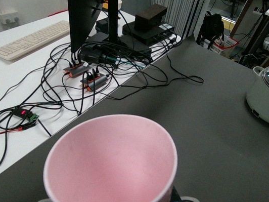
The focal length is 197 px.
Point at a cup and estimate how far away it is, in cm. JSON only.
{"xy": [112, 163], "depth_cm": 15.6}
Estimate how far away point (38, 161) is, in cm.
57.3
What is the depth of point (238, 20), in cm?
249.2
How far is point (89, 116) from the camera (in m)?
0.705
